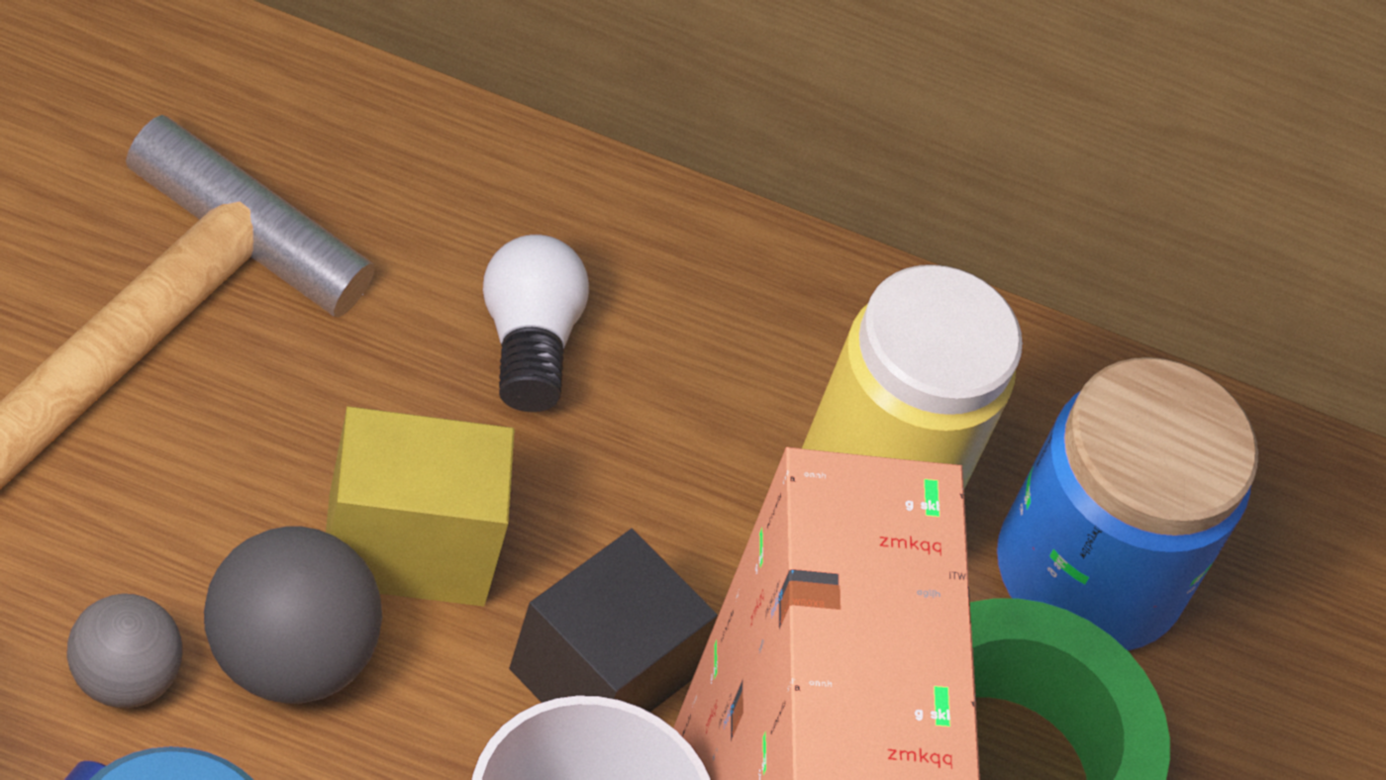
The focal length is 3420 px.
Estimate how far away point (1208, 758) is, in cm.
137.2
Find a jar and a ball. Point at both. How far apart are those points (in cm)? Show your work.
Jar: at (1131, 498), depth ≈ 130.4 cm
Ball: at (292, 615), depth ≈ 125.6 cm
Offset in the image plane ≈ 31.6 cm
Depth offset = 130.4 - 125.6 = 4.8 cm
Total distance = sqrt(offset in the image plane^2 + depth offset^2) = sqrt(31.6^2 + 4.8^2) = 32.0 cm
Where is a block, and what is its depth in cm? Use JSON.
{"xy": [614, 630], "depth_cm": 129.0}
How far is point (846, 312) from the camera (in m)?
1.460
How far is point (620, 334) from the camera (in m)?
1.431
